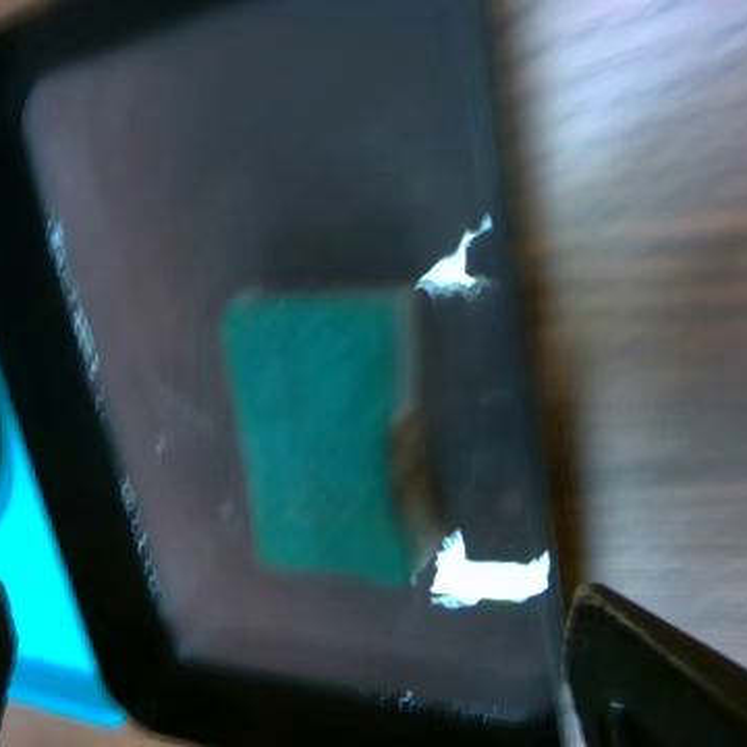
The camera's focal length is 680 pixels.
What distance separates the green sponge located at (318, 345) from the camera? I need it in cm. 22.6cm
